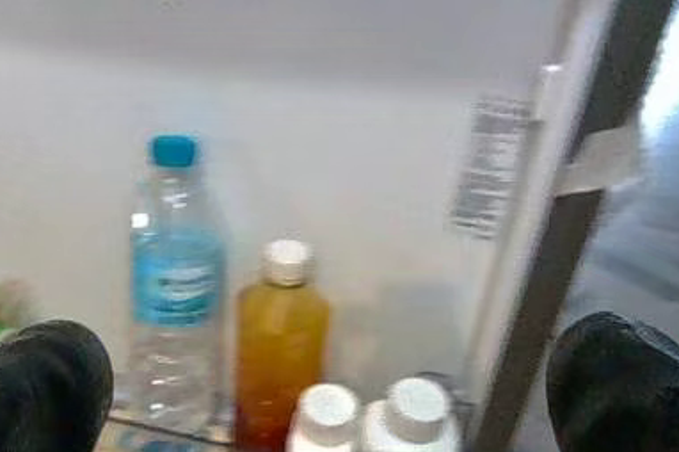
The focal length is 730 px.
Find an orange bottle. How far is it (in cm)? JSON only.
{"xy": [278, 347], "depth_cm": 49.7}
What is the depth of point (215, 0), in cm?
42.5
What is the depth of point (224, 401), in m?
0.552
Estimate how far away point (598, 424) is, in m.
0.087
